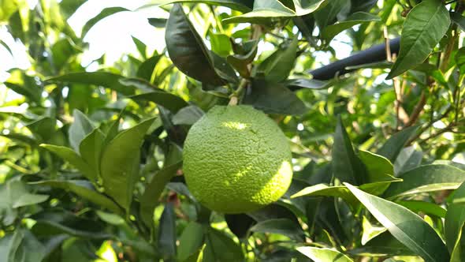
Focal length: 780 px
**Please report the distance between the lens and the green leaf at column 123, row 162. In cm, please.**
~57.8 centimeters

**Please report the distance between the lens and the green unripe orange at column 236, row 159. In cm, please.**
~51.9 centimeters

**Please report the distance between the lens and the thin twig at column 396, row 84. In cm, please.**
~68.2 centimeters

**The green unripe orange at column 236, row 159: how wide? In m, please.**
~0.073 meters

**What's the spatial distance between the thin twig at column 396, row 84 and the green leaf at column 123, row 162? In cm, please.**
~25.5 centimeters

